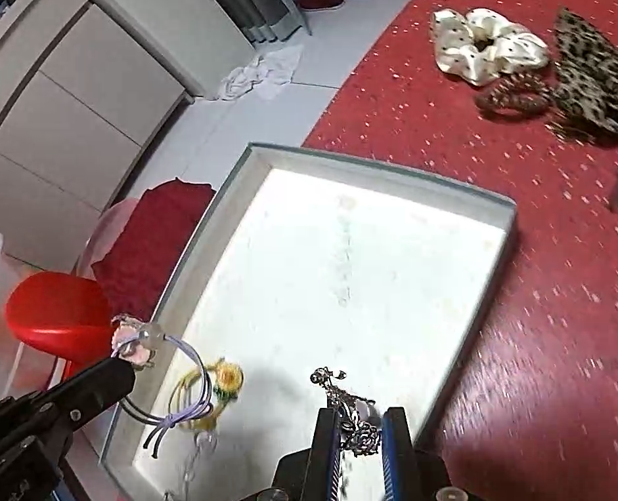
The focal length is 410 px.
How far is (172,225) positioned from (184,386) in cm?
54.3

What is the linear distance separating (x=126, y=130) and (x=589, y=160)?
59.19 inches

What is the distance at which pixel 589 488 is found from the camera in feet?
0.481

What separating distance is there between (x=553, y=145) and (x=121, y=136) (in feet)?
4.843

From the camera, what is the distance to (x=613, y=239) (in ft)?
0.638

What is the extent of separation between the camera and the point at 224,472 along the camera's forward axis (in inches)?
9.64

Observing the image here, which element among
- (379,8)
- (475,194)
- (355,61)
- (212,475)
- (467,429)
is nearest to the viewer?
(467,429)

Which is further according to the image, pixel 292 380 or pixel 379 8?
pixel 379 8

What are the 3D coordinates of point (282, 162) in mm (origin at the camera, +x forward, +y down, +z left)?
(317, -70, 22)

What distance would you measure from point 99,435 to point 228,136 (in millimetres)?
1096

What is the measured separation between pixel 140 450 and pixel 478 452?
0.267 m

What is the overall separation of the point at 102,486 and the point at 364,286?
1.158 meters

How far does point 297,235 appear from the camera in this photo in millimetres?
295

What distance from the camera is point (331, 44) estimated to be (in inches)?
52.04

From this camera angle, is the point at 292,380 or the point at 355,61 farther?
the point at 355,61

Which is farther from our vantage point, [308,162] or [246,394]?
[308,162]

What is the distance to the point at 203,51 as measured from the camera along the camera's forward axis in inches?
53.58

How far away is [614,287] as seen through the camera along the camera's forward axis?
0.184m

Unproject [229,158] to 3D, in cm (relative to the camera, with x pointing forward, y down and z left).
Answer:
(129.1, -30.6, 26.2)

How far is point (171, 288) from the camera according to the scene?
29.6 centimetres

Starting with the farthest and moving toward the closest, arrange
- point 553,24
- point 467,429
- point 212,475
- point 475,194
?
point 553,24, point 212,475, point 475,194, point 467,429

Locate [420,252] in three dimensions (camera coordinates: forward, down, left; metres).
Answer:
(0.245, 0.001, -0.069)

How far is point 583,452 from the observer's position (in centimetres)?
15.7
